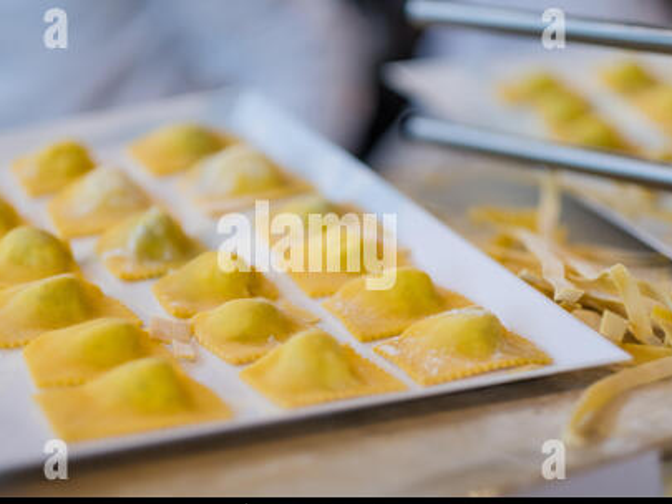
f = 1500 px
<question>Find the depth of the yellow ravioli at x=131, y=402. In cm, please. Just the number.</question>
<answer>49.7</answer>
